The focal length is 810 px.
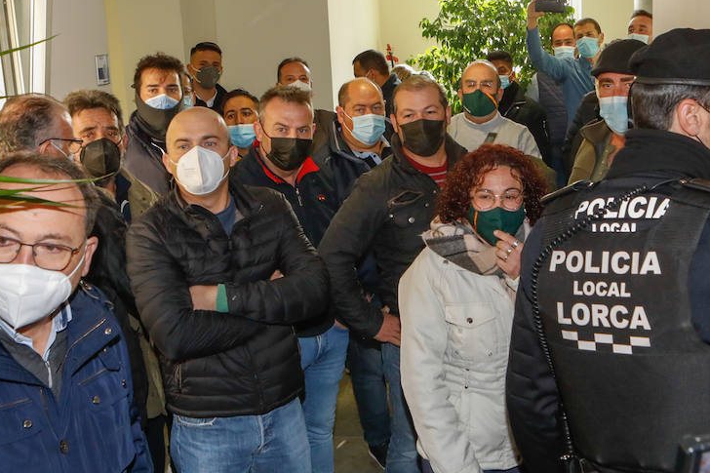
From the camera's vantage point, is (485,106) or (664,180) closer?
(664,180)

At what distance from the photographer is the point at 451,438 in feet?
6.97

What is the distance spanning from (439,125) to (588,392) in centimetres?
159

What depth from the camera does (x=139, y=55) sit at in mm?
7231

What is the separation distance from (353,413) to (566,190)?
2.83 m

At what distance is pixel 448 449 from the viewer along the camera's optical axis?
2.12 m

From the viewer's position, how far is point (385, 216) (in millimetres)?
2854

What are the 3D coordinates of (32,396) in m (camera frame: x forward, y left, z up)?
(1.67, 0.63, -0.31)

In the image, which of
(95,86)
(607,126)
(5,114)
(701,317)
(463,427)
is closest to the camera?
(701,317)

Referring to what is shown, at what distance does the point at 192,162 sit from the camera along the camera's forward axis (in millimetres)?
2393

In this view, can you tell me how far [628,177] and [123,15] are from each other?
6.37 meters

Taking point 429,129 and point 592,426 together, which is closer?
point 592,426

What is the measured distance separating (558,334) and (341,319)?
129cm

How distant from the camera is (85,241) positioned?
5.97 feet

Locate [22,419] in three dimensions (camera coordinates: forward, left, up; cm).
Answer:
(165, 64, -35)

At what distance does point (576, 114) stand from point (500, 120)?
78 centimetres

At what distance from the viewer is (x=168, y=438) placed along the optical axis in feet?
10.3

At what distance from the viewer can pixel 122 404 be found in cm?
188

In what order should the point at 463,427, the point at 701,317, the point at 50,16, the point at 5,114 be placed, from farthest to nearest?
the point at 50,16 > the point at 5,114 > the point at 463,427 > the point at 701,317

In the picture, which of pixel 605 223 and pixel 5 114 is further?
pixel 5 114

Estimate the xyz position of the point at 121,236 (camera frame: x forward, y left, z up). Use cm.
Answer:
(259, 72, 0)

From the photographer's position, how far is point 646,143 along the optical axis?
1669mm

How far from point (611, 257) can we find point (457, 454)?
777 millimetres
